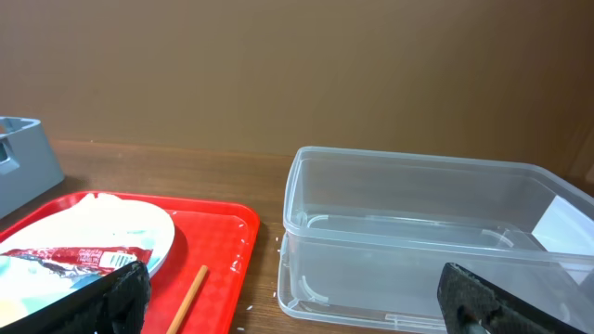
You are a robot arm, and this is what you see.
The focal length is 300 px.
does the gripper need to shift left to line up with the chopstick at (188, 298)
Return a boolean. True
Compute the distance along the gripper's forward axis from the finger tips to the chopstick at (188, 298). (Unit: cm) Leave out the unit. 14.6
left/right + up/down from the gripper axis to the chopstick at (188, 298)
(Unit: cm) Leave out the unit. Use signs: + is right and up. -10.7, -17.4
